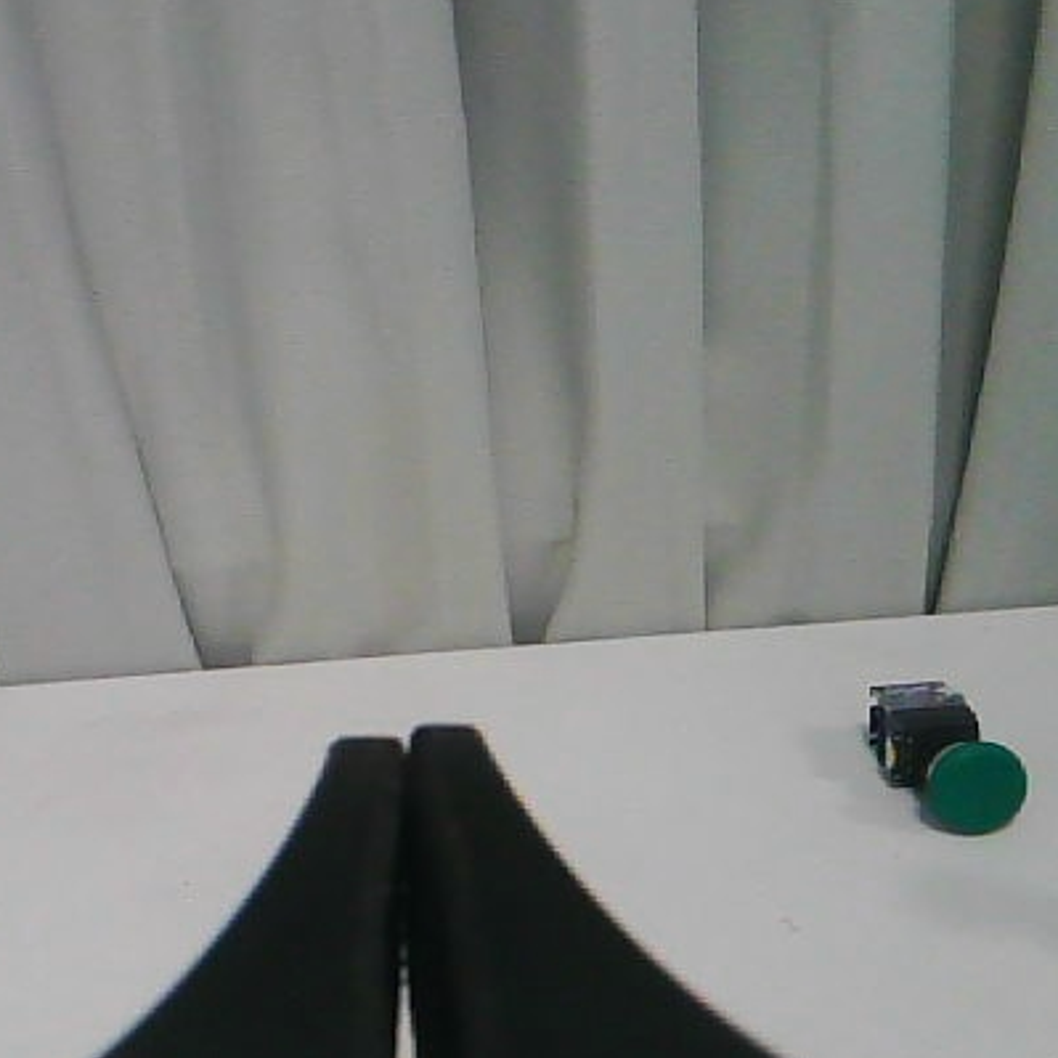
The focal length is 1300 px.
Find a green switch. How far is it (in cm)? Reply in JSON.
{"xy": [945, 757], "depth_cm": 50.3}
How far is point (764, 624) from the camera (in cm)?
70.8
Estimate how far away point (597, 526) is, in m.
0.664
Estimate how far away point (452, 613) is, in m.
0.694
